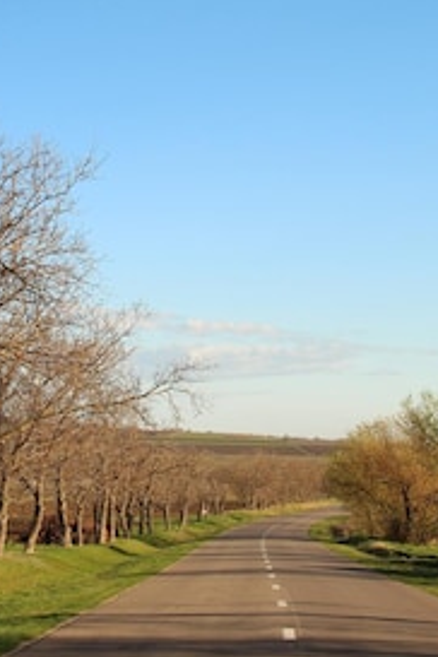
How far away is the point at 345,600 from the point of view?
28.6 m

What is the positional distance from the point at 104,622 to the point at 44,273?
7688 mm

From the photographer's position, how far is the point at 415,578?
139ft

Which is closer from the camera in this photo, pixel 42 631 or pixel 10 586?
pixel 42 631

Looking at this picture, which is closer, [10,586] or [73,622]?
[73,622]

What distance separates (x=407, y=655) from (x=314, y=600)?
10518 mm

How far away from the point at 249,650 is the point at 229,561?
31.2m

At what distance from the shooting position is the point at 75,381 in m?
29.8

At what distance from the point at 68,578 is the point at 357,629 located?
25523 mm

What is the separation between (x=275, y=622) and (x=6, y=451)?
23.7 m

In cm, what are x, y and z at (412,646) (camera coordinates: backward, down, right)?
(-1924, 442, 268)

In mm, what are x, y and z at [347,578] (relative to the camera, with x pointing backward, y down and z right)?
(-38163, 6942, 3547)

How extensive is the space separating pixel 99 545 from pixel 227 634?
50.7m

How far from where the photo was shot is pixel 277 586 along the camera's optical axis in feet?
109

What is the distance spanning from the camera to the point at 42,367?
24.1 metres

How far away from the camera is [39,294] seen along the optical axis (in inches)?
688

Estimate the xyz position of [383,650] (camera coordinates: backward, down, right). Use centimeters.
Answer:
(-1822, 425, 216)

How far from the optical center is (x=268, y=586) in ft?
109

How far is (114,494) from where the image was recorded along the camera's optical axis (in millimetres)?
79210

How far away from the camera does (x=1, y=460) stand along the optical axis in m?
44.8
